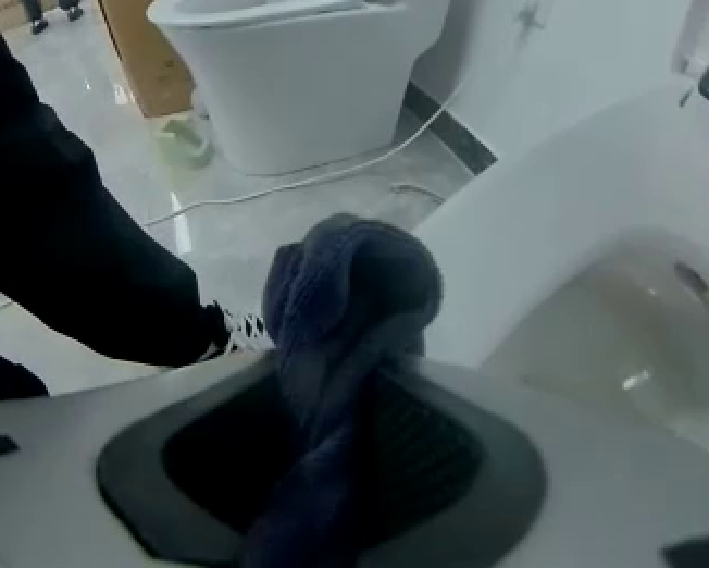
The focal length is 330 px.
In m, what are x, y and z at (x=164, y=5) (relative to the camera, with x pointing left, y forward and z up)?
(0.377, 0.425, 0.526)

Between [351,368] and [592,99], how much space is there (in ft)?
2.178

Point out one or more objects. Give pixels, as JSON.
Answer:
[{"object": "cloth", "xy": [351, 286]}, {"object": "bowl", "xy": [666, 351]}]

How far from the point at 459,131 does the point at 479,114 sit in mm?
89

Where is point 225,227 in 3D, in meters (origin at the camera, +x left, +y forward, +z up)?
(0.293, 0.702, 0.120)

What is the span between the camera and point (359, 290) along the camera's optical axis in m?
0.097

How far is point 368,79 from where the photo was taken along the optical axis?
0.613 meters

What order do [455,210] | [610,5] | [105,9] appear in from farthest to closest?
[105,9], [610,5], [455,210]

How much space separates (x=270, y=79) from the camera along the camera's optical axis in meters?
0.526

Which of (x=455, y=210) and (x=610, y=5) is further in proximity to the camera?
(x=610, y=5)

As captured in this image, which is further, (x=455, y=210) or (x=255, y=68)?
(x=255, y=68)

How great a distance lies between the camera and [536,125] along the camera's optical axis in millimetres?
597

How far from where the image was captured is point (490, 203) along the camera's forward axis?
0.172 meters

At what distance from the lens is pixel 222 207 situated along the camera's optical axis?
72.3 centimetres

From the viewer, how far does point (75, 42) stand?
1160 mm

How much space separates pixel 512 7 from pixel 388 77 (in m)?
0.308

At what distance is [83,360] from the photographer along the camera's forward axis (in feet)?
1.843

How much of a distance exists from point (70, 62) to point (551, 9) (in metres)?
2.040
